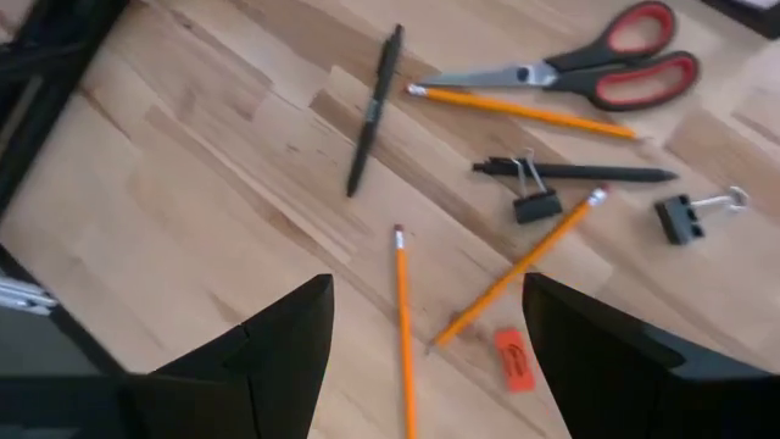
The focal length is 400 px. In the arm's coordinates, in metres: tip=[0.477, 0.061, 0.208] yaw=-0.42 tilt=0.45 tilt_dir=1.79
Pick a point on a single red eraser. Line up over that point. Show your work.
Single red eraser: at (513, 359)
Where the gripper would land: (485, 242)
Offset right in the image ≈ 0.022 m
Offset up in the image ≈ -0.088 m
Image right, in the arm's axes = (cos(yaw), sin(yaw)) = (cos(-0.42), sin(-0.42)) = (0.913, -0.408)
Image up, in the arm's axes = (-sin(yaw), cos(yaw)) = (0.408, 0.913)
Move = offset right × image right + offset up × image up = 0.022 × (0.913, -0.408) + (-0.088) × (0.408, 0.913) = (-0.016, -0.089) m
New position = tip + move = (0.477, 0.061) + (-0.016, -0.089) = (0.461, -0.028) m
Distance to move = √((-0.016)² + (-0.089)²) = 0.090 m
Lined up to begin with (within 0.02 m)? 0.090 ≥ 0.02, so no
